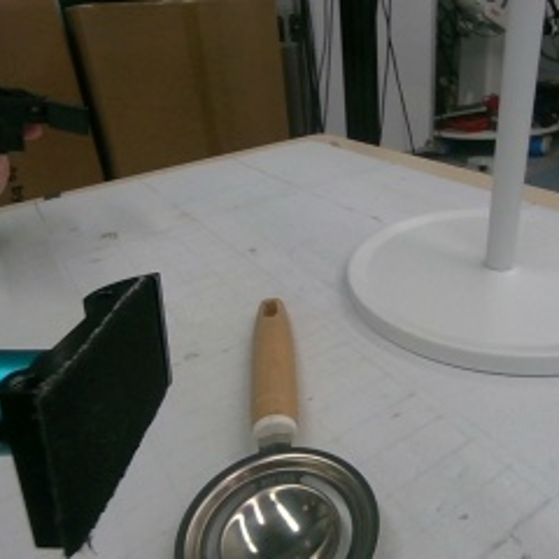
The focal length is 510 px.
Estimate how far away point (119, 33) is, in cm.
165.6
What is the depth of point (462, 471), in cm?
20.5
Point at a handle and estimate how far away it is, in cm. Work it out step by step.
Pixel: (276, 366)
Opposite edges: (255, 373), (294, 373)
Span in pixels = 294 - 255 = 39 px
Actual span ≈ 1.9 cm
Distance = focal length × actual span / span in pixels = 510 × 1.9 / 39 = 24.8 cm
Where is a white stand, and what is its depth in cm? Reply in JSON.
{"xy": [490, 315], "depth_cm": 28.8}
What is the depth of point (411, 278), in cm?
33.2
